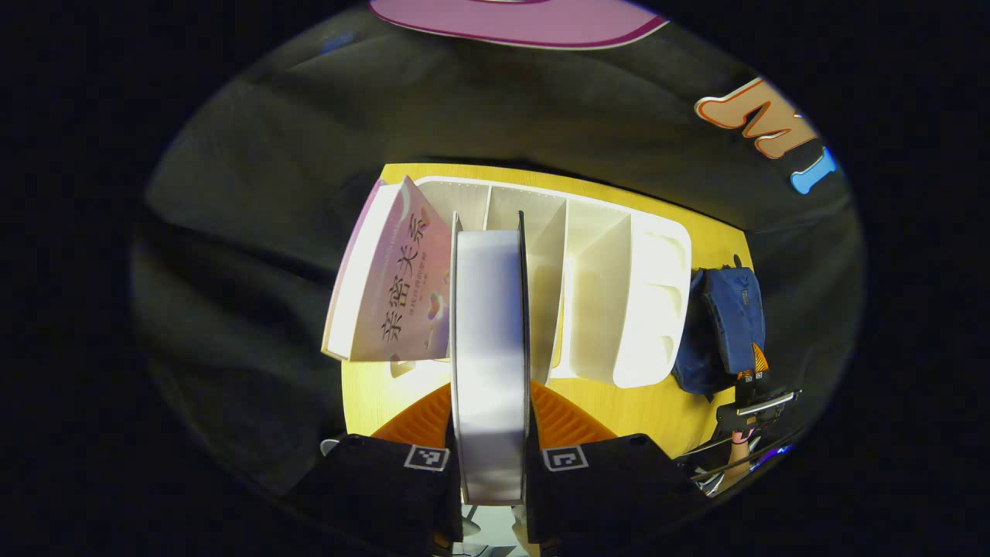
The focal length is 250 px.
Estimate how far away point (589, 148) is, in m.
0.308
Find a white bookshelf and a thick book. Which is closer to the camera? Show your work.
White bookshelf: at (611, 301), depth ≈ 27.7 cm
Thick book: at (489, 357), depth ≈ 10.7 cm
Depths: 10.7 < 27.7
Answer: thick book
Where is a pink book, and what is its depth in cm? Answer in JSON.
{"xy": [398, 290], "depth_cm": 17.4}
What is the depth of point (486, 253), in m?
0.123
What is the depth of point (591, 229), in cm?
29.5
